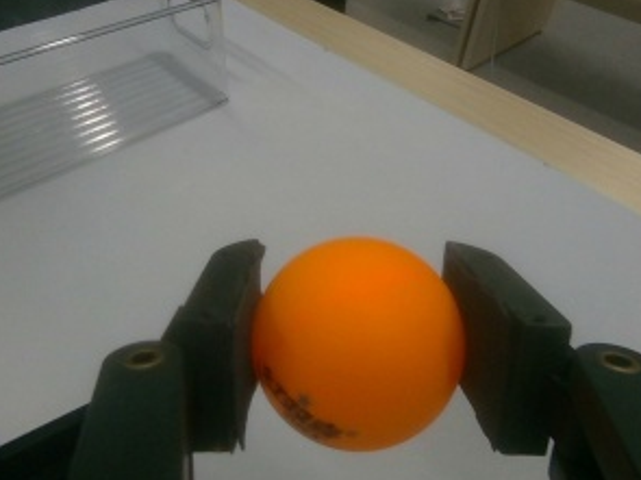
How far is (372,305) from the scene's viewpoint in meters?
0.076

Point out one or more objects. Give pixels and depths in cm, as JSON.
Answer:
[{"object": "orange ball", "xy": [355, 342], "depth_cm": 7.3}]

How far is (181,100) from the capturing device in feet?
1.052

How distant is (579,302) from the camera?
233 mm

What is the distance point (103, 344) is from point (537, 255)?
0.220m

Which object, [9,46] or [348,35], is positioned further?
[348,35]

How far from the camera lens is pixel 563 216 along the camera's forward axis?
0.899 ft

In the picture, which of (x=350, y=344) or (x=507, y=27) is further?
(x=507, y=27)

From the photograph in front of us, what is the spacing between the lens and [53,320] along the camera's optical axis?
0.696 feet

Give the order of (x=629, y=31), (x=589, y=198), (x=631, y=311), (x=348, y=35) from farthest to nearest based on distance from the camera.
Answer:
(x=629, y=31), (x=348, y=35), (x=589, y=198), (x=631, y=311)

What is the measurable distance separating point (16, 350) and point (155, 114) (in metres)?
0.173

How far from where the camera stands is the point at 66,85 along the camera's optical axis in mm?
307

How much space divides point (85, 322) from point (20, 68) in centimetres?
21.0

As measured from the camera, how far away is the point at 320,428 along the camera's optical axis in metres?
0.076

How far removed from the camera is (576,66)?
1815mm

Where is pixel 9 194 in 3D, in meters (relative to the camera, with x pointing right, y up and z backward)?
(-0.177, 0.026, -0.263)

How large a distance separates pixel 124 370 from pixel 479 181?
10.43 inches

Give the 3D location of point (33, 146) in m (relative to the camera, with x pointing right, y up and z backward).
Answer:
(-0.178, 0.058, -0.287)
